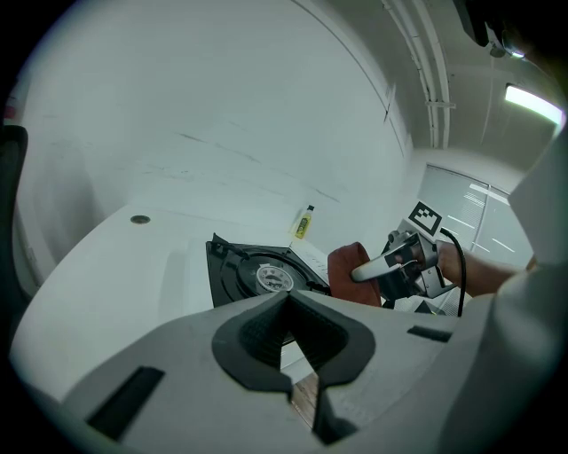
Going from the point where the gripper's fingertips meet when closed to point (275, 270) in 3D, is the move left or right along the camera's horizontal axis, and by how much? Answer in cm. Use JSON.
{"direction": "left", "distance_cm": 2.6}

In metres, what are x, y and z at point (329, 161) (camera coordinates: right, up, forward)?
(0.283, 0.415, 0.779)

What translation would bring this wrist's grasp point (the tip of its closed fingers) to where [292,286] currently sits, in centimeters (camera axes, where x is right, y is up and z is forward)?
(0.5, -5.0, 10.9)

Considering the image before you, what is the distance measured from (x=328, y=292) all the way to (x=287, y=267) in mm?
99

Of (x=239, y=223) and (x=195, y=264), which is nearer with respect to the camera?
(x=195, y=264)

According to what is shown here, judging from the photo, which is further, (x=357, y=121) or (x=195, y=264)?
(x=357, y=121)

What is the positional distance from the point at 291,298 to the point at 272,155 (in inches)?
24.82

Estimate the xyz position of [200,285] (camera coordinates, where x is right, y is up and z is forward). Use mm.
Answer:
(-111, -78, 151)

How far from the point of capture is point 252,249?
0.921ft

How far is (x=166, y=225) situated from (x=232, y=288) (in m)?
0.389

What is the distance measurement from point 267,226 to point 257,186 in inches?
9.00

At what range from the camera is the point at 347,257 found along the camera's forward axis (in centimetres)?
22.4

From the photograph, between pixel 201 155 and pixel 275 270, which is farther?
pixel 201 155

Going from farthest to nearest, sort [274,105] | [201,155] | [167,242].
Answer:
[274,105] > [201,155] > [167,242]

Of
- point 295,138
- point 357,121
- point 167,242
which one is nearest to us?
point 167,242

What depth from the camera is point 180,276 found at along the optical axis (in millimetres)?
233

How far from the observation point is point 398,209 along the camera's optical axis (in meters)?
1.865

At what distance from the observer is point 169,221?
398mm

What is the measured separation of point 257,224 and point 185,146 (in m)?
0.482

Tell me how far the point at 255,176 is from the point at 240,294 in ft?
1.768

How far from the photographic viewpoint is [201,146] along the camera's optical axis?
1.389 feet

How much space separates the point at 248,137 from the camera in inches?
19.67

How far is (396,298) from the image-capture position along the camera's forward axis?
191 mm

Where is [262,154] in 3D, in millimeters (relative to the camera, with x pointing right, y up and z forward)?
(-103, 329, 561)

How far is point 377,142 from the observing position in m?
0.977

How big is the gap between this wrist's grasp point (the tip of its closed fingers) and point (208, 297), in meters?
0.111

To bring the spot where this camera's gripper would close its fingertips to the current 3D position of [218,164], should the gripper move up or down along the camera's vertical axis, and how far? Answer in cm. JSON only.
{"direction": "up", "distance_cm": 31.0}
